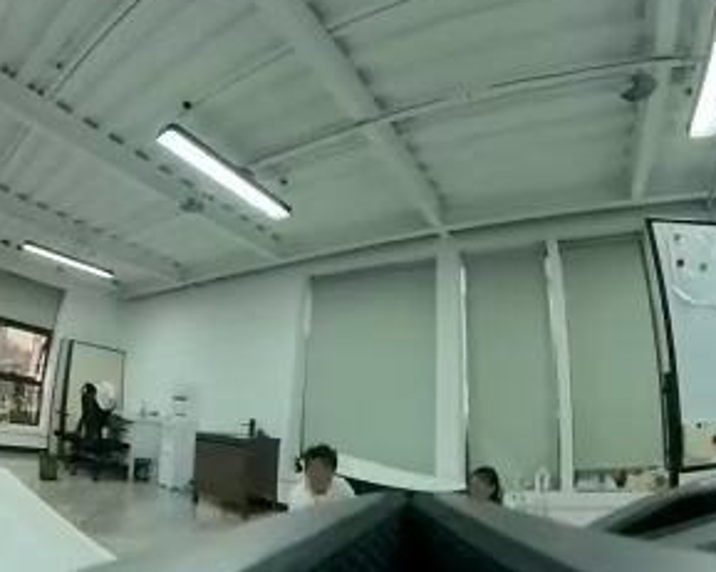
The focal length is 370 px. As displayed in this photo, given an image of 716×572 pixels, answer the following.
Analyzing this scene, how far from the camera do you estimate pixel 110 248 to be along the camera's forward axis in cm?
423.5

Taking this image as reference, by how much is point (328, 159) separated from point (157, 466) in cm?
425.3

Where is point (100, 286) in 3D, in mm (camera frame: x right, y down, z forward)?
(-4026, -62, 5391)

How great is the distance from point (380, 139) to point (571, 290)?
77.17 inches

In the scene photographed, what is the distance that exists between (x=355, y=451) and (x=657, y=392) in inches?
105.21

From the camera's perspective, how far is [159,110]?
234.1cm

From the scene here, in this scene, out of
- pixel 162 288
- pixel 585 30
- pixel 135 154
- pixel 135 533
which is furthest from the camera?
pixel 162 288

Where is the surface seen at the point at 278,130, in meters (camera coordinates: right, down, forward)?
(-0.555, -1.071, 2.507)

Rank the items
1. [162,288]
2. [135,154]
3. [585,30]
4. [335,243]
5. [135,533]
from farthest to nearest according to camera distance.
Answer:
1. [162,288]
2. [335,243]
3. [135,154]
4. [135,533]
5. [585,30]

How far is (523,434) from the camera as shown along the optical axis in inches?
104.30

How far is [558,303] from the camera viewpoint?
2.763m

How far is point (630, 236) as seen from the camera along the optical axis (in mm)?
2692

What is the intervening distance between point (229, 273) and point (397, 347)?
7.745 ft

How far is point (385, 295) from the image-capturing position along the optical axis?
3685 mm

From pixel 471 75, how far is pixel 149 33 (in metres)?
1.809

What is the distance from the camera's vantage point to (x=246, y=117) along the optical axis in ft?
7.923

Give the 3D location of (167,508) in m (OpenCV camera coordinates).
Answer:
(-1.894, 2.083, 3.095)

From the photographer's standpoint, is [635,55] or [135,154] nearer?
[635,55]

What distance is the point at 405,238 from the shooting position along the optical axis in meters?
3.678

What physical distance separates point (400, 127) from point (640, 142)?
5.213 feet

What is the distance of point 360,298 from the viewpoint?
3.813 metres

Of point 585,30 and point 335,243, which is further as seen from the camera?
point 335,243

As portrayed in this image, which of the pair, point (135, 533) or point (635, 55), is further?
point (135, 533)
